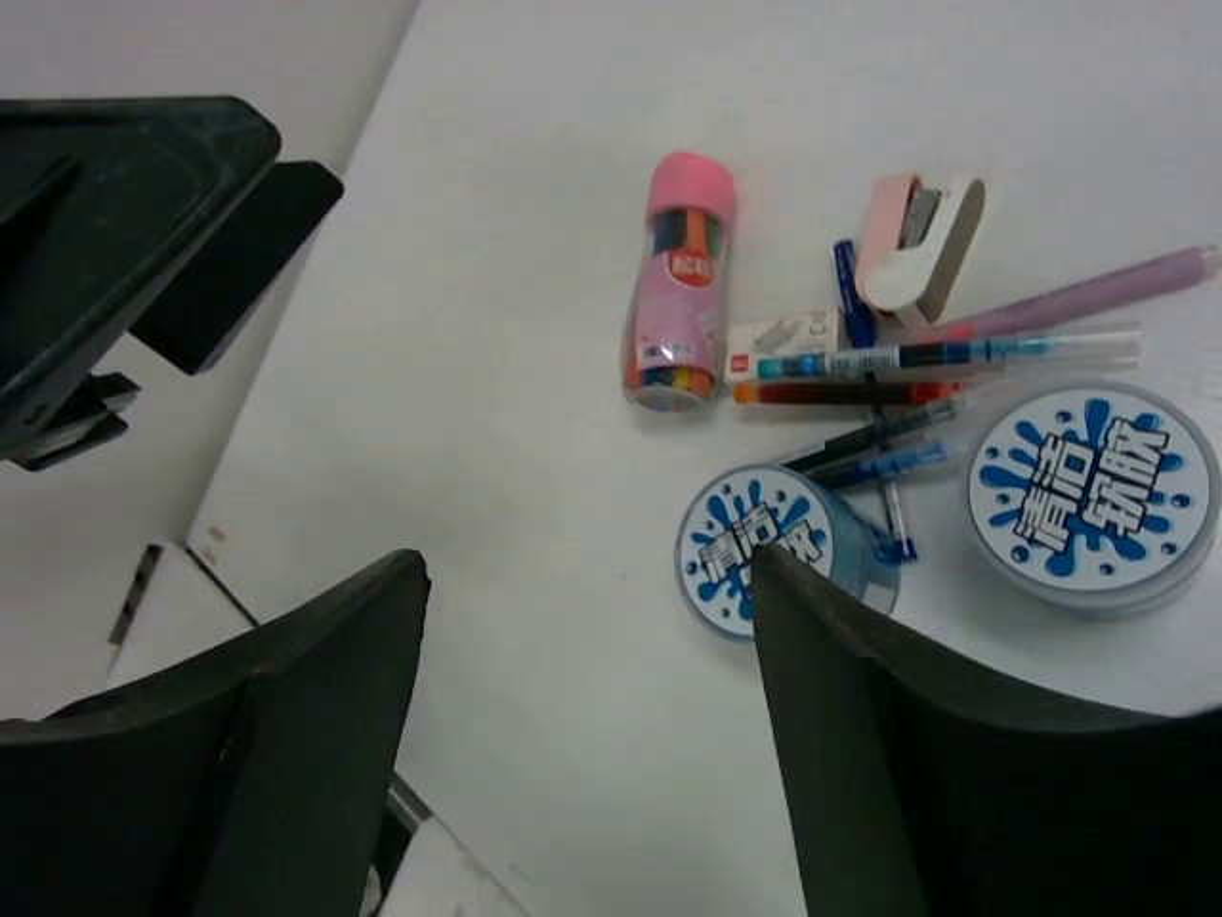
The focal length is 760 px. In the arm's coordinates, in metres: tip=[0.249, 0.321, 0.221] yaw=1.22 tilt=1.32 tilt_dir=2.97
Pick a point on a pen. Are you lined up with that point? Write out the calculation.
Pen: pixel (1110, 342)
Spot straight below the gripper: (886, 662)
Gap right in the picture ~ 0.100 m
Gap up in the picture ~ 0.103 m
Picture right, in the arm's axes = (cos(yaw), sin(yaw)) = (cos(1.22), sin(1.22)) = (0.344, 0.939)
Picture up, in the arm's axes = (-sin(yaw), cos(yaw)) = (-0.939, 0.344)
Move = gap right * picture right + gap up * picture up = 0.100 * (0.344, 0.939) + 0.103 * (-0.939, 0.344) = (-0.062, 0.129) m
Goal = tip + move = (0.249, 0.321) + (-0.062, 0.129) = (0.187, 0.450) m
Length of the move = sqrt((-0.062)**2 + 0.129**2) = 0.143 m
Lined up (within 0.02 m)? 0.143 >= 0.02, so no
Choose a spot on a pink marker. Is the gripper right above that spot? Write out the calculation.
Pink marker: pixel (1180, 268)
Spot straight below the gripper: (886, 662)
Gap right in the picture ~ 0.126 m
Gap up in the picture ~ 0.123 m
Picture right, in the arm's axes = (cos(yaw), sin(yaw)) = (cos(1.22), sin(1.22)) = (0.344, 0.939)
Picture up, in the arm's axes = (-sin(yaw), cos(yaw)) = (-0.939, 0.344)
Move = gap right * picture right + gap up * picture up = 0.126 * (0.344, 0.939) + 0.123 * (-0.939, 0.344) = (-0.072, 0.161) m
Goal = tip + move = (0.249, 0.321) + (-0.072, 0.161) = (0.177, 0.482) m
Length of the move = sqrt((-0.072)**2 + 0.161**2) = 0.176 m
Lined up (within 0.02 m)? 0.176 >= 0.02, so no
